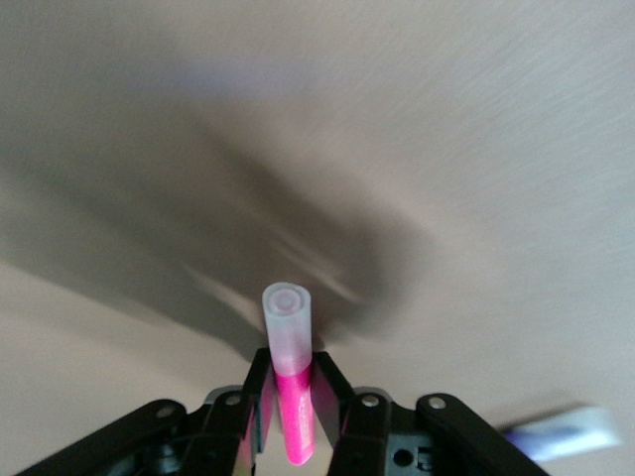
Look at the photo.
For this image, determine the depth of the surface at 303,30. Measure in centimetres.
Answer:
around 7.7 cm
Say which is more distant from the camera: the surface at 405,349 or the surface at 418,406.
Answer:
the surface at 405,349
Estimate the distance between the camera and the surface at 349,420. Measure in centimetres.
Answer:
around 10.2 cm
How far back from the lens is the surface at 507,96? Measure in centimetres.
Answer:
around 8.3 cm
